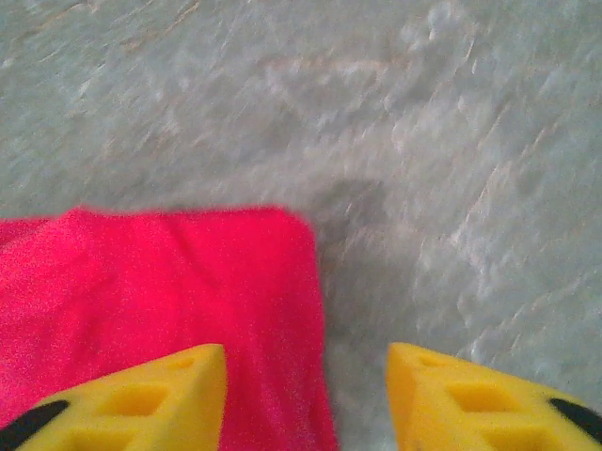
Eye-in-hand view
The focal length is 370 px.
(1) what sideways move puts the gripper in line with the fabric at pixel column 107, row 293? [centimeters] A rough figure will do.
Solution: 8 centimeters to the left
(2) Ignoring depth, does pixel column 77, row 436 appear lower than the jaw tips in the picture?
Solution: yes
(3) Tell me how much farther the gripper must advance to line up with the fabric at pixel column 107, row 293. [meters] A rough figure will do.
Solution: 0.05 meters
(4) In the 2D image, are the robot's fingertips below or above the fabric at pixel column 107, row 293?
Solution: below
